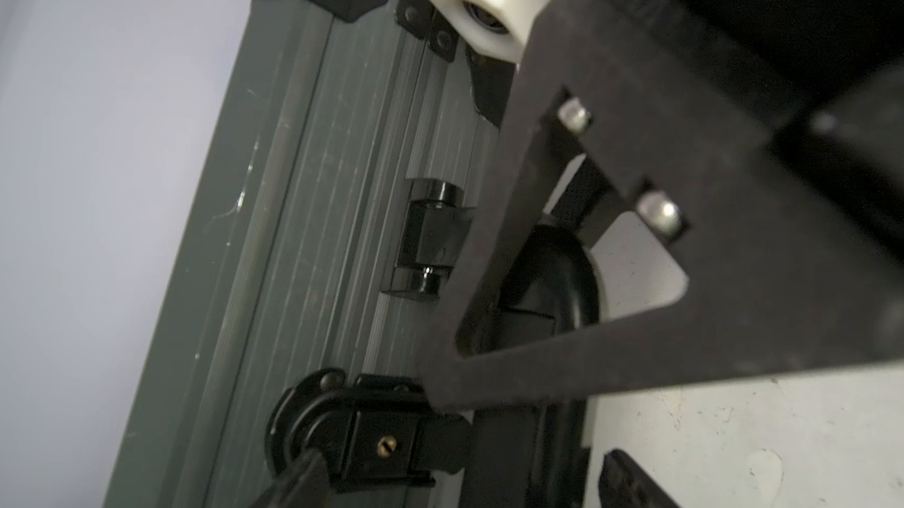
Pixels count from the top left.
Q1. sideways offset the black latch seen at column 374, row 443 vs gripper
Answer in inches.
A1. left 1.1 inches

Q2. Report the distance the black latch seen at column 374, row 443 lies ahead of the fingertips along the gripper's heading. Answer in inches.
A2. 0.4 inches

